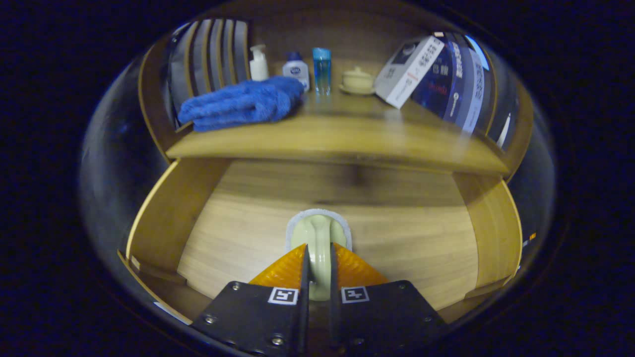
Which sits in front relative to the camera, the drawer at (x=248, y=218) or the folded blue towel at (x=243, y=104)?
the folded blue towel

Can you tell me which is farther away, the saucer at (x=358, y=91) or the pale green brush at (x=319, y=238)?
the saucer

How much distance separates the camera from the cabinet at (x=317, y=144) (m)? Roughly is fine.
0.15 m

